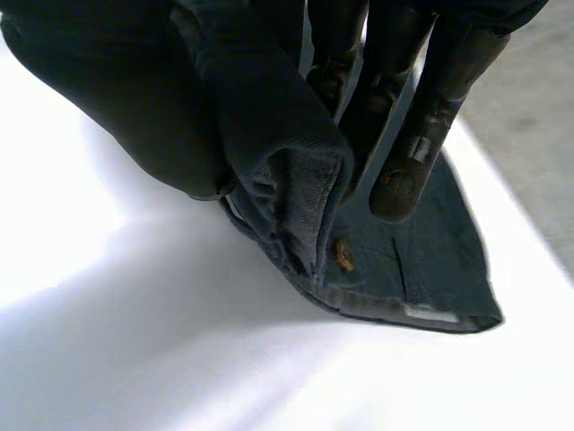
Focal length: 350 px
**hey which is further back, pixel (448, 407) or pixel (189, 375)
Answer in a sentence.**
Given pixel (448, 407) and pixel (189, 375), the farther one from the lens is pixel (448, 407).

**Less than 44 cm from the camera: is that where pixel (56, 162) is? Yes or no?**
yes

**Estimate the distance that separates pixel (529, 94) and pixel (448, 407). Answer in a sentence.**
The real-world distance between pixel (529, 94) and pixel (448, 407) is approximately 47.7 cm.

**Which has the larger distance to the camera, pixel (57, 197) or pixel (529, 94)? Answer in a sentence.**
Of pixel (57, 197) and pixel (529, 94), the camera is farther from pixel (529, 94).

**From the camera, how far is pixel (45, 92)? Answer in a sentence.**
The distance between the lens and pixel (45, 92) is 23.7 cm.

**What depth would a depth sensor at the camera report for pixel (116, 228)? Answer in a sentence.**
In camera coordinates, pixel (116, 228) has a depth of 22.2 cm.

